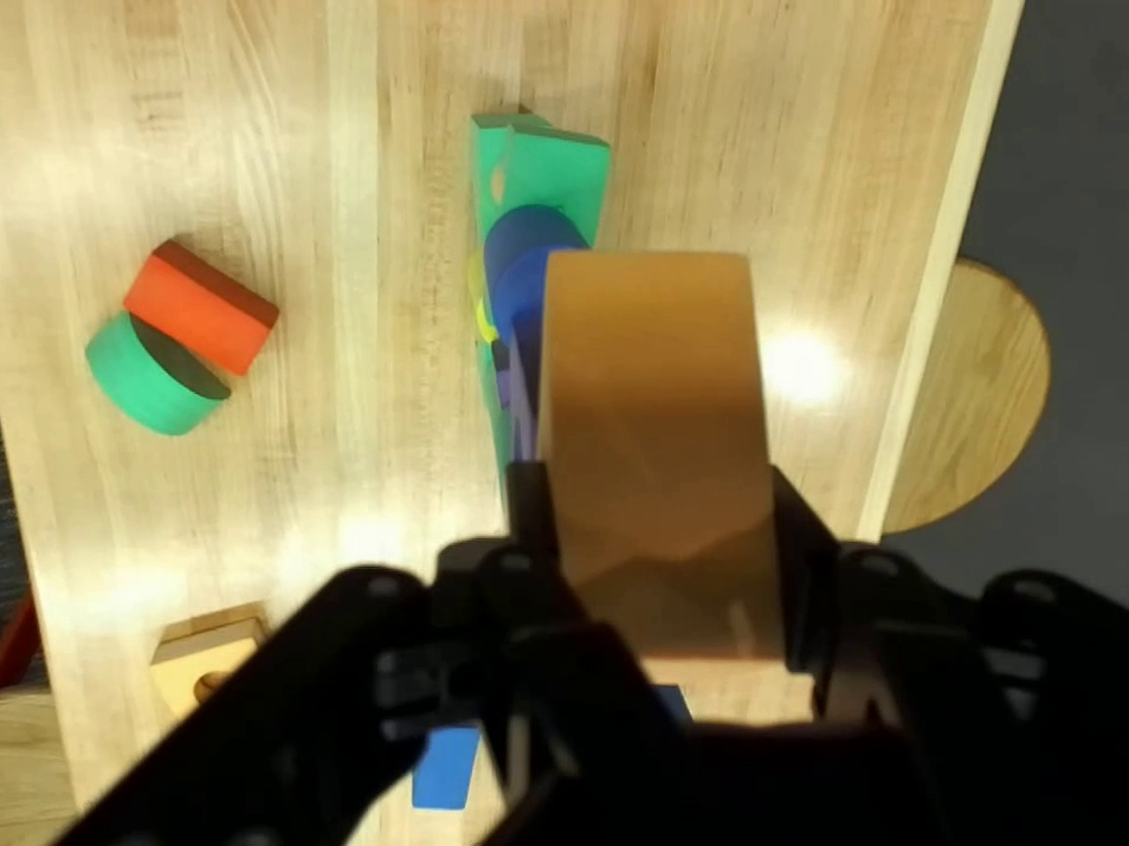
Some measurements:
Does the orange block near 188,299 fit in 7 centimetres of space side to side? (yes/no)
yes
